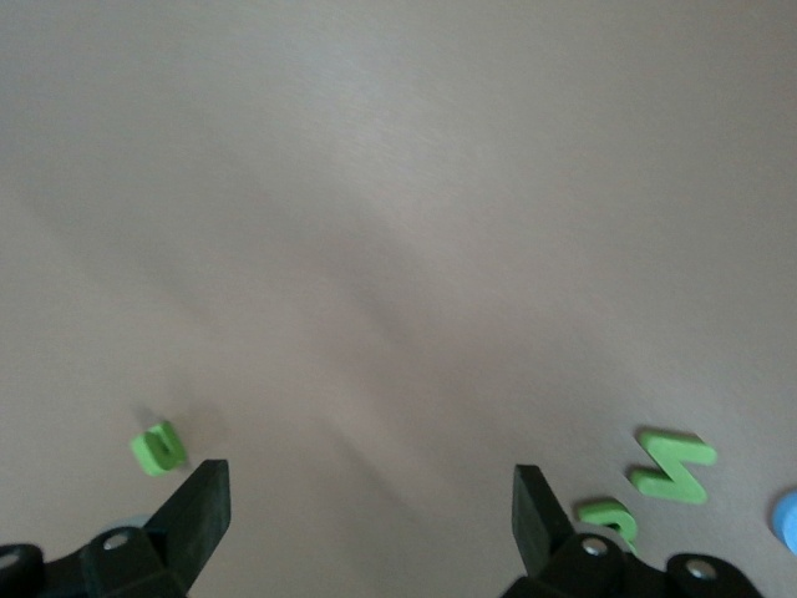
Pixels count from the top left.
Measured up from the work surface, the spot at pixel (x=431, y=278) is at 0.0 inches.
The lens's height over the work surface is 9.3 inches.
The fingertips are 3.2 inches off the work surface.
